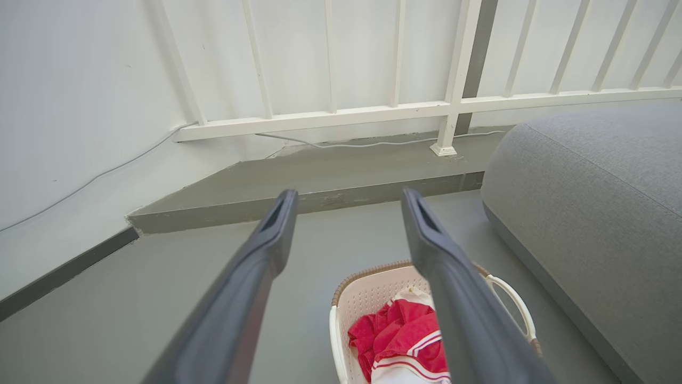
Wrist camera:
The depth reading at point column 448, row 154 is 94.3 centimetres.
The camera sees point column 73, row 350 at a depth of 49.6 centimetres.
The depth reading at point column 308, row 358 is 47.9 centimetres.
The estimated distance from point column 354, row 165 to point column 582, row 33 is 89.1 centimetres.
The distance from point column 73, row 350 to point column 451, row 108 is 115.4 centimetres.
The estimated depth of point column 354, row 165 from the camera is 91.3 centimetres.
